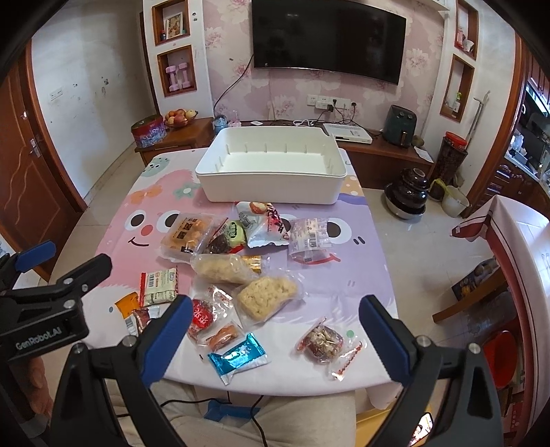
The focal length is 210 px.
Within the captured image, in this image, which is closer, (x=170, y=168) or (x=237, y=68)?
(x=170, y=168)

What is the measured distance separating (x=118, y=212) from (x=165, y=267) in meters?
0.284

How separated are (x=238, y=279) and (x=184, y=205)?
0.270 m

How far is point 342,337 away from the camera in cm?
28.1

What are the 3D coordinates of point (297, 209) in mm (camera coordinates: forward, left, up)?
(449, -46, 59)

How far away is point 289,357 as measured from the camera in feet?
0.873

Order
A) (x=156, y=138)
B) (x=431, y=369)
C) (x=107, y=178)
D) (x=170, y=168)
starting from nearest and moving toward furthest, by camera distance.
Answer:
(x=431, y=369), (x=170, y=168), (x=156, y=138), (x=107, y=178)

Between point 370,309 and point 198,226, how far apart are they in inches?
13.12

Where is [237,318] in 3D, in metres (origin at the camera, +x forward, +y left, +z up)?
(0.305, 0.060, -0.126)

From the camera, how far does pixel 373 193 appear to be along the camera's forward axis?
4.930 feet

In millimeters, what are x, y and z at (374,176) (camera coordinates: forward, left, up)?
(1433, -748, 459)

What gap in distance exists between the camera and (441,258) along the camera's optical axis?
112.0 cm

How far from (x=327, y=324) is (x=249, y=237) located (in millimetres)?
184

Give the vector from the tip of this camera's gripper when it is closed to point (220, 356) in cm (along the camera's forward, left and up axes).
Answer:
(12.0, 7.7, -12.8)

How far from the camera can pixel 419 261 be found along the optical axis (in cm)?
111.4

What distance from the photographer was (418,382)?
4.5 centimetres

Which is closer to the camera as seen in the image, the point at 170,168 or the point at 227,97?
the point at 170,168

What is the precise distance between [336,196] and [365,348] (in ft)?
0.994

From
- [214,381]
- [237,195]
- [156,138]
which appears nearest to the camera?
[214,381]

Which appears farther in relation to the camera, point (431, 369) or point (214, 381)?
point (214, 381)

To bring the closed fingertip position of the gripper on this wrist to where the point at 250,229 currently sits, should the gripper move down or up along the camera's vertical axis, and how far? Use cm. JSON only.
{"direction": "up", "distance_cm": 5.0}

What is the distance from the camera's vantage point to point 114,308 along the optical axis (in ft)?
0.985

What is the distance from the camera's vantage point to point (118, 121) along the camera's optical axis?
5.753ft

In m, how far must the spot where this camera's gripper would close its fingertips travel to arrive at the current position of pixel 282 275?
0.222

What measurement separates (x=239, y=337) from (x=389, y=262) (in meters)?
1.114

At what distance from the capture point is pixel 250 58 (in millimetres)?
1096

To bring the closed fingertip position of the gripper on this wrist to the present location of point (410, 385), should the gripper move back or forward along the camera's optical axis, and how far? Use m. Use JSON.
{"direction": "back", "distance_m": 0.084}
